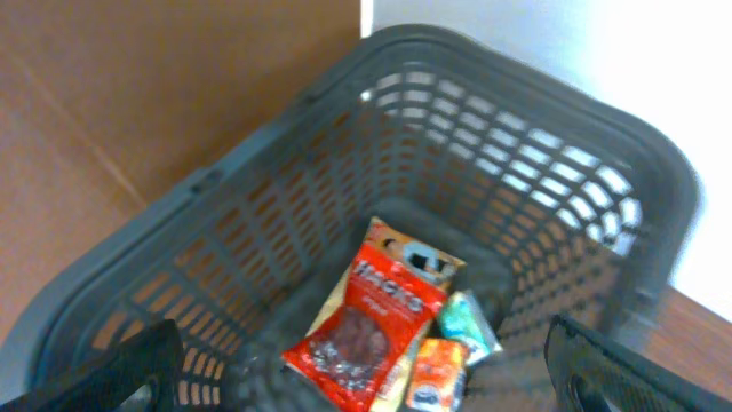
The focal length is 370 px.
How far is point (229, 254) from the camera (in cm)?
32.9
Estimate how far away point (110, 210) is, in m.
0.408
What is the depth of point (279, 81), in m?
0.522
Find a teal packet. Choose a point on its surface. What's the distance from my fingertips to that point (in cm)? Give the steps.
Where the fingertips would meet: at (362, 338), depth: about 9.5 cm
Teal packet: at (461, 319), depth: about 42.8 cm
Forward = object depth - fingertip depth = 42.8 - 9.5 = 33.3 cm
Right of the fingertips: about 11.0 cm
Down from the fingertips: about 9.7 cm
Total distance = sqrt(forward^2 + right^2 + down^2) = sqrt(33.3^2 + 11.0^2 + 9.7^2) = 36.4 cm
